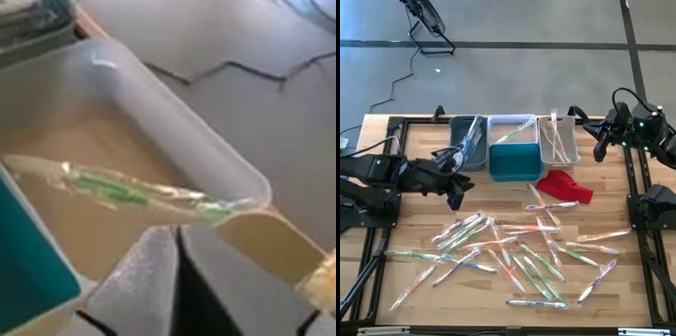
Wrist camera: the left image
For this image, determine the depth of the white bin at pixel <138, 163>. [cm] 48.7 centimetres
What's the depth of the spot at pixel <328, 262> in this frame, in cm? 33.6 centimetres
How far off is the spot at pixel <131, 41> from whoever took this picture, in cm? 207.5 centimetres
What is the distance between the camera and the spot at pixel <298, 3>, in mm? 2294 millimetres
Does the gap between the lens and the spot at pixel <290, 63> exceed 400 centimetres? no
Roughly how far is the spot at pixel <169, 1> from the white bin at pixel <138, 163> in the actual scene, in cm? 184.7 centimetres
